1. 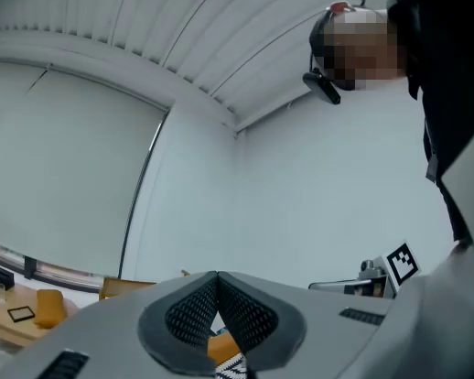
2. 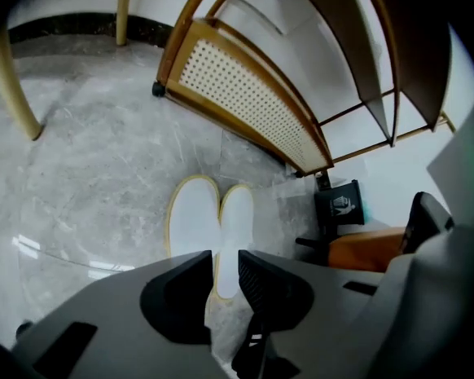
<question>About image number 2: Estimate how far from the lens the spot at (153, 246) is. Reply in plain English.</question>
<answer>Roughly 16.9 centimetres.</answer>
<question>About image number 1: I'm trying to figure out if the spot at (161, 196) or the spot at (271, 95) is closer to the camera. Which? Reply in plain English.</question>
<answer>It looks like the spot at (161, 196) is nearer.</answer>
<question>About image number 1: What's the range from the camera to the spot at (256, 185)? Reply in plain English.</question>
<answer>155.1 centimetres.</answer>
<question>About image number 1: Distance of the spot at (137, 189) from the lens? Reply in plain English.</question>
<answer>The camera is 104.4 centimetres from the spot at (137, 189).</answer>
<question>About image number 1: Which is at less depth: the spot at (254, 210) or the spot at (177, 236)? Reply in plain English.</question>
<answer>The spot at (177, 236).</answer>
